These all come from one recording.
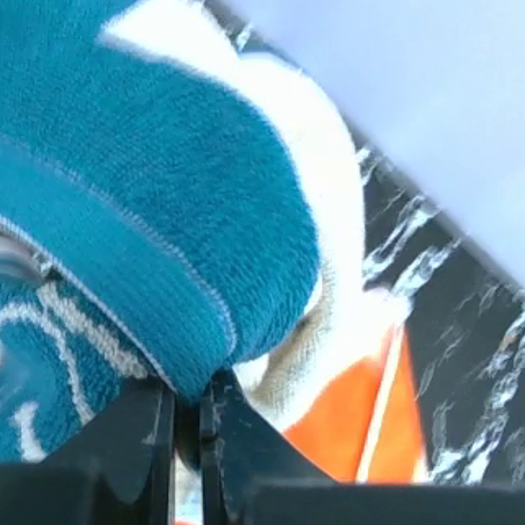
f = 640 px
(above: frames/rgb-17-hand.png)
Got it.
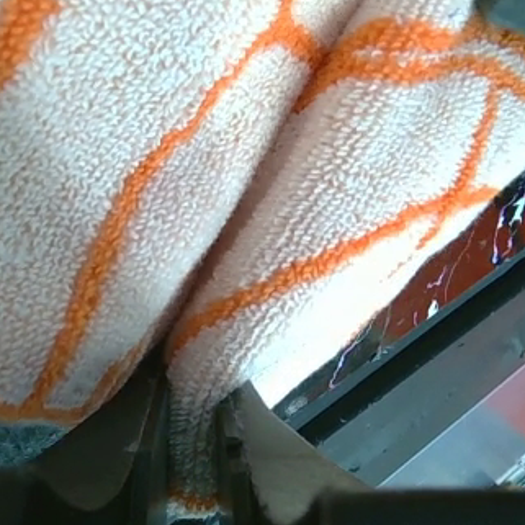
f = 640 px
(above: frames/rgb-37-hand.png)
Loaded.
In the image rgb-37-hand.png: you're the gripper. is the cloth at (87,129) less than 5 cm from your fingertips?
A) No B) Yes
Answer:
A) No
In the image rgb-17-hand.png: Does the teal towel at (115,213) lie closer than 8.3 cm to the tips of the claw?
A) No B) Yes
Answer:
B) Yes
